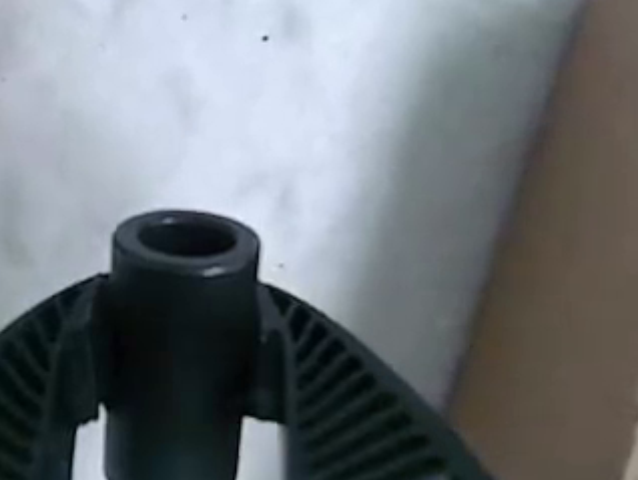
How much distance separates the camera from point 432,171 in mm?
182

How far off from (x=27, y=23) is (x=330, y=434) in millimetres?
100

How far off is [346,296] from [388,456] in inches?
3.06

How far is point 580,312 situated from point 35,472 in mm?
98

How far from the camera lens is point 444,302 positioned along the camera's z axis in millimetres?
183

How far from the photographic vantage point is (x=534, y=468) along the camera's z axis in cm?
15.4

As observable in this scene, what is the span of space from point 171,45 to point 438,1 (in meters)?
0.06

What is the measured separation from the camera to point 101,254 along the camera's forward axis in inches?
6.43

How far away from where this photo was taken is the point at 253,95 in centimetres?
17.2

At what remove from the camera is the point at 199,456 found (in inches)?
4.95

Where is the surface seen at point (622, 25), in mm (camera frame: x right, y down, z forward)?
(57, -41, 176)

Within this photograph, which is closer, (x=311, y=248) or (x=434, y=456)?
(x=434, y=456)

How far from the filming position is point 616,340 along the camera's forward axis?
0.481 ft

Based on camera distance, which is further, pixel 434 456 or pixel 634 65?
pixel 634 65

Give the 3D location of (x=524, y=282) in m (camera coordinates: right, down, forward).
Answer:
(0.038, 0.008, 0.176)

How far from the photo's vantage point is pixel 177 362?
0.12 m

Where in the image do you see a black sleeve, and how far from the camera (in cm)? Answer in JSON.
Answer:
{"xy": [175, 380], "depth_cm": 12.0}
